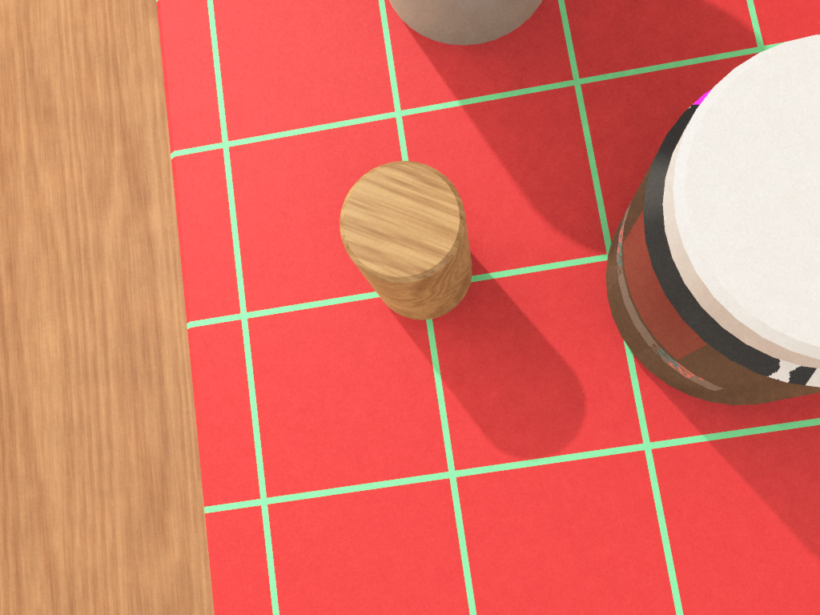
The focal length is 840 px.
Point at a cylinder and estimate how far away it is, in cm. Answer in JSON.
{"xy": [409, 238], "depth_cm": 20.9}
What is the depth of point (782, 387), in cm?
19.1
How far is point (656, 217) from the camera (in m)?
0.19
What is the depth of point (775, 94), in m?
0.17
